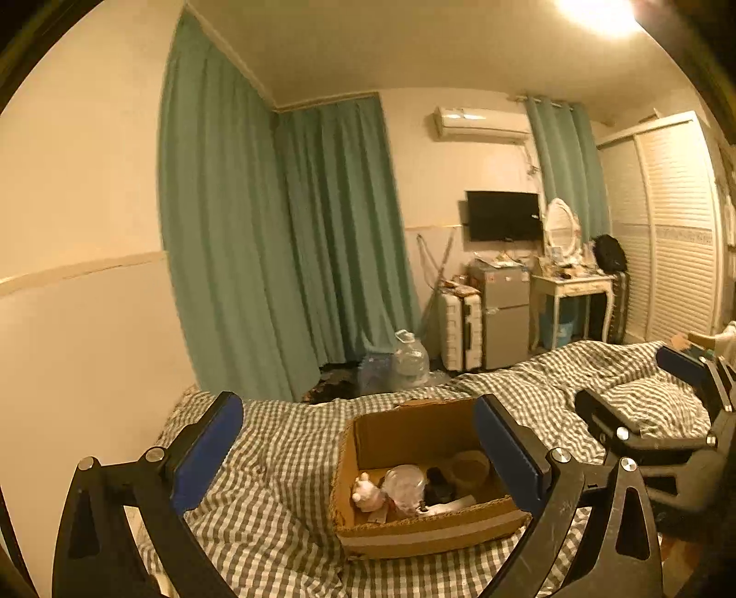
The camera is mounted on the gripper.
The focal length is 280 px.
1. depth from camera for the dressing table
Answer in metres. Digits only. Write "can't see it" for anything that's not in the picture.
1.79
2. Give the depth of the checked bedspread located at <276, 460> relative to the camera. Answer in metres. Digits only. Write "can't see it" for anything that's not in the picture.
0.56
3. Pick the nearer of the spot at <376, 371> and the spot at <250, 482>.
spot at <250, 482>
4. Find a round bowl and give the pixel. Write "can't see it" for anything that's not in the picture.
<469, 467>
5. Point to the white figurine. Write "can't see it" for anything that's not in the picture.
<366, 493>
